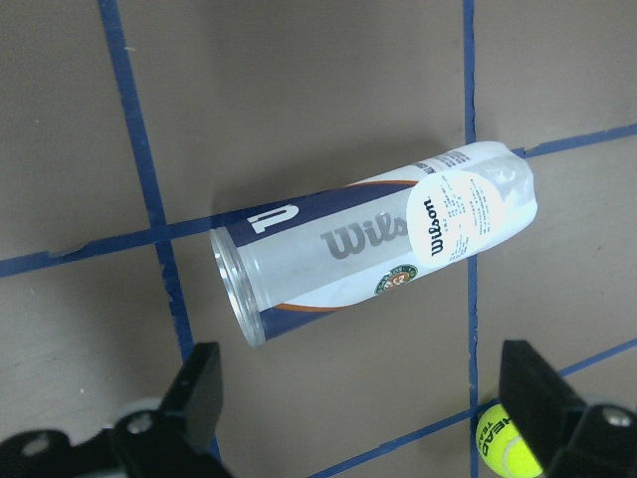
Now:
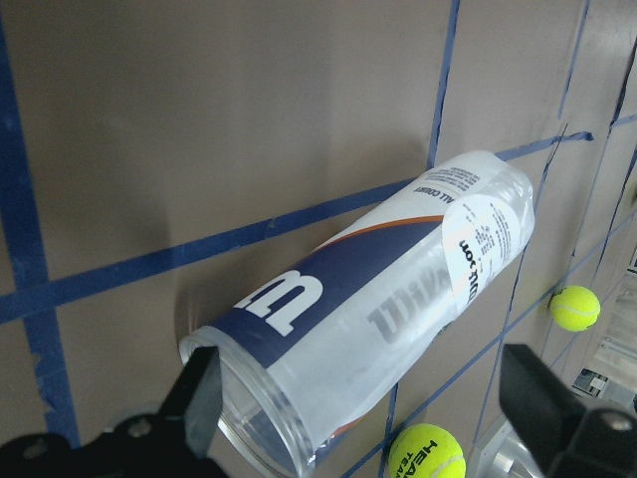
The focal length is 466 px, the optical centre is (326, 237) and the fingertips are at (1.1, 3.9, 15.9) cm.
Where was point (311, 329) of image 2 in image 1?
[275, 232]
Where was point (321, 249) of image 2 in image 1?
[316, 193]
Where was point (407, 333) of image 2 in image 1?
[355, 256]
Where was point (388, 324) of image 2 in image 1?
[337, 244]
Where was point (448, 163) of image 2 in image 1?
[457, 148]
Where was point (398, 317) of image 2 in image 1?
[348, 242]
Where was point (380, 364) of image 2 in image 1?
[324, 271]
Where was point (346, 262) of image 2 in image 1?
[323, 200]
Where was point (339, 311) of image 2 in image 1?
[301, 227]
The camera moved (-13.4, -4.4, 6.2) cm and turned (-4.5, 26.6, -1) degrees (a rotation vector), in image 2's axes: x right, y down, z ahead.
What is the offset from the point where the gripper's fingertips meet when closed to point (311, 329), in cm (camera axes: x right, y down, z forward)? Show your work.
Match in image 1: (275, 232)
Lens distortion: small
Corrected for the turn = (275, 232) rotated by (4.5, -26.6, 1) degrees = (25, 187)
Shift in x = 25 − 311 = -286 px
Pixels from centre = 25 − 326 = -301 px
Depth = (focal length × move right − pixels from centre × move ahead) / shift = (466 × (-13.4) − (-301) × 6.2) / (-286) = (-6244.4 − (-1866.2)) / (-286) = -4378.2 / (-286) = 15.3 cm
Right of the camera = (x − centre x) × depth / focal length = (311 − 326) × 15.3 / 466 = -0.5 cm
Down from the camera = (y − centre y) × depth / focal length = (329 − 237) × 15.3 / 466 = 3.0 cm
Offset = (right, down, depth) − fingertips = (-0.5, 3.0, 15.3) − (1.1, 3.9, 15.9) = (-1.6, -0.9, -0.6) cm
Between the fingers? yes
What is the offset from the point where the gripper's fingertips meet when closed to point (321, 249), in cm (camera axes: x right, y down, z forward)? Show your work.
Match in image 1: (316, 193)
Lens distortion: small
Corrected for the turn = (316, 193) rotated by (4.5, -26.6, 1) degrees = (80, 144)
Shift in x = 80 − 321 = -241 px
Pixels from centre = 80 − 326 = -246 px
Depth = (focal length × move right − pixels from centre × move ahead) / shift = (466 × (-13.4) − (-246) × 6.2) / (-241) = (-6244.4 − (-1525.2)) / (-241) = -4719.2 / (-241) = 19.6 cm
Right of the camera = (x − centre x) × depth / focal length = (321 − 326) × 19.6 / 466 = -0.2 cm
Down from the camera = (y − centre y) × depth / focal length = (249 − 237) × 19.6 / 466 = 0.5 cm
Offset = (right, down, depth) − fingertips = (-0.2, 0.5, 19.6) − (1.1, 3.9, 15.9) = (-1.3, -3.4, 3.7) cm
Between the fingers? no
